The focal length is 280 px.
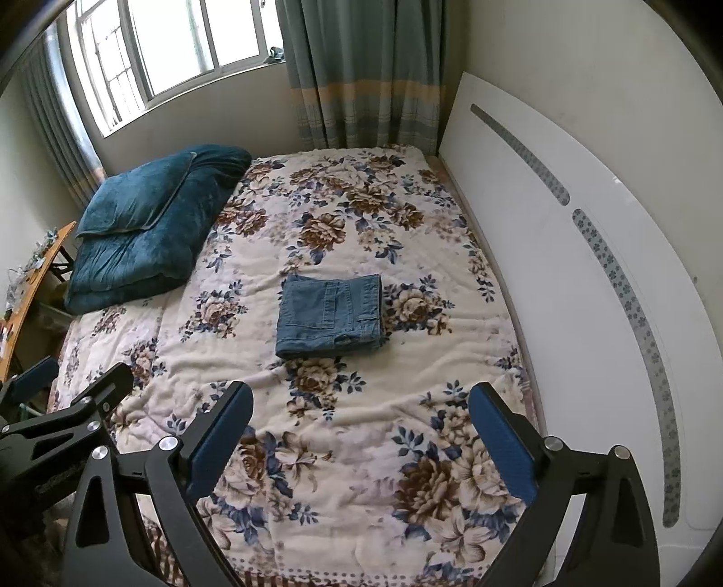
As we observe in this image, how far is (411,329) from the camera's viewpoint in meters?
0.695

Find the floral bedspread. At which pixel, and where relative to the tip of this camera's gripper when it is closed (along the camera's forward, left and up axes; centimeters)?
(361, 407), offset (46.6, -0.1, -19.2)

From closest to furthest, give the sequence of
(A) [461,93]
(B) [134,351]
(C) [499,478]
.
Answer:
1. (C) [499,478]
2. (B) [134,351]
3. (A) [461,93]

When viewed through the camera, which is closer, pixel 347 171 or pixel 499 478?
pixel 499 478

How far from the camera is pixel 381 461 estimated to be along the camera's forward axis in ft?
1.710

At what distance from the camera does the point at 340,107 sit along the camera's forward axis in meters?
1.160

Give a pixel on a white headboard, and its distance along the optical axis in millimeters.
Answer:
(565, 253), 531 millimeters

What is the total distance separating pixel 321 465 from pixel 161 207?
102.2 centimetres

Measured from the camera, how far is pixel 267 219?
3.098 ft

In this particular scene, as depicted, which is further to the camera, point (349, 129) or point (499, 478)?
point (349, 129)

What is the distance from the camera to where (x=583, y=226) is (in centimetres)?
46.3

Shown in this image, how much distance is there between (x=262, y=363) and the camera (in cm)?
66.2

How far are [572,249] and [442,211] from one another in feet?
1.699

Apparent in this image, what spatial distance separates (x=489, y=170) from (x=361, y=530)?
1129 mm

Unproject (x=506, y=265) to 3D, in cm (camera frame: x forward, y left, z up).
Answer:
(78.1, -45.5, 12.5)

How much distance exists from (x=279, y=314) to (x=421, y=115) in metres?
1.198

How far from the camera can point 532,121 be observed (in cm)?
56.4

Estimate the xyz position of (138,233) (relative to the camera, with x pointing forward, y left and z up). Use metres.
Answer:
(0.793, 0.854, 0.278)

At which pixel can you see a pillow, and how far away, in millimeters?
[134,197], 789 millimeters

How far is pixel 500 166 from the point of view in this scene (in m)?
0.767
